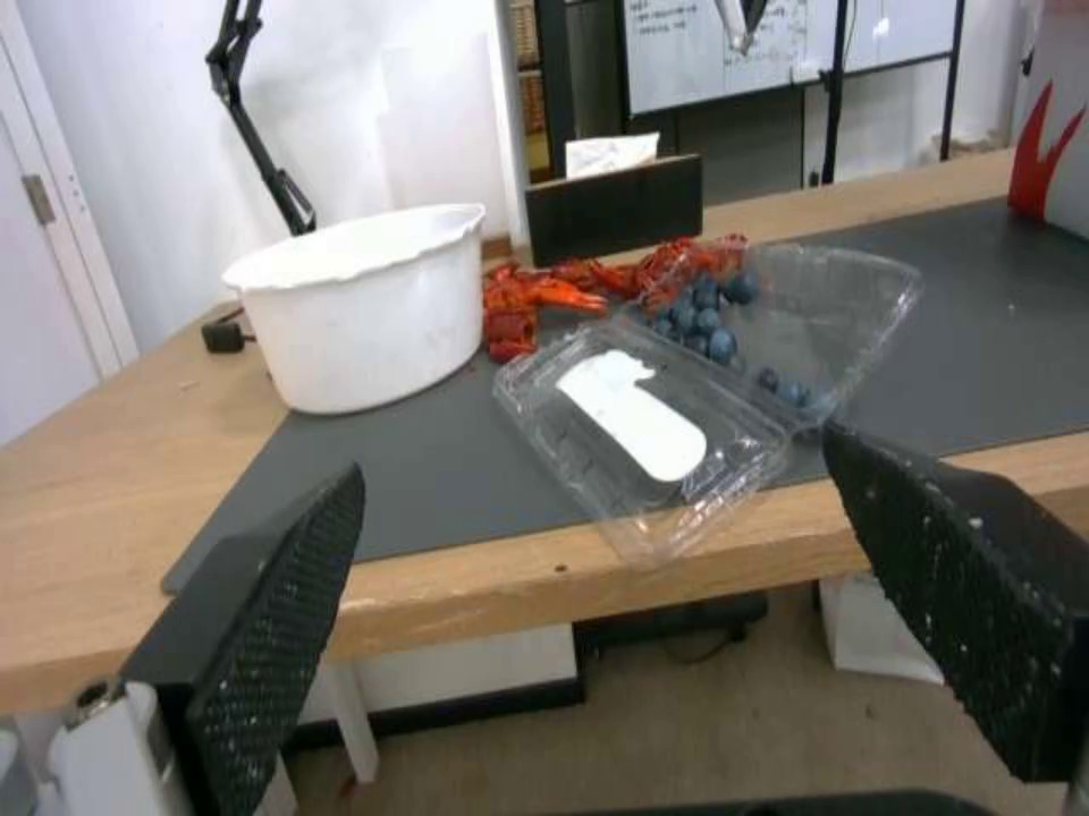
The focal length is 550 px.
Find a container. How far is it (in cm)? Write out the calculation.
Position in the image: (364, 313)
Endpoints: (260, 344), (480, 277)
Size in pixels = √((480 - 260)² + (344 - 277)²) = 230 px
Physical size ≈ 18.2 cm
Depth = focal length · physical size / size in pixels = 550 · 18.2 / 230 = 43.5 cm
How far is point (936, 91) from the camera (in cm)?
257.7
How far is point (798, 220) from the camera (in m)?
0.71
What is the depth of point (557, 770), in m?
1.07
